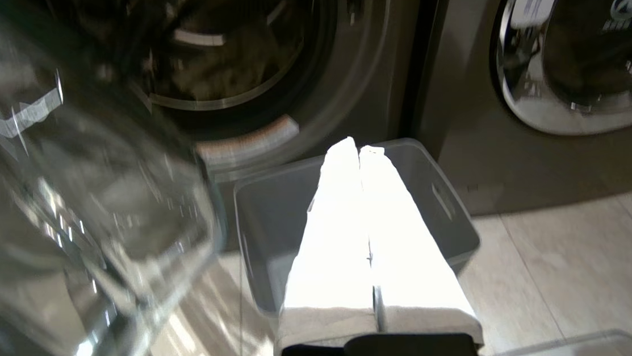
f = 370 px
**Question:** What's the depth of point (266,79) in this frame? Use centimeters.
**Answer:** 60.7

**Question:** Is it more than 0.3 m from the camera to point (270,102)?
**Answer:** Yep

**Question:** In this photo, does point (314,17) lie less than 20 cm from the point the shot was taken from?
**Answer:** Nope

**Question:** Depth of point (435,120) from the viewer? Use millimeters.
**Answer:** 673

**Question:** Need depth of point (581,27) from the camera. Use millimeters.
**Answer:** 541

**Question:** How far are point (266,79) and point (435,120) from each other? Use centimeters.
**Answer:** 31.2

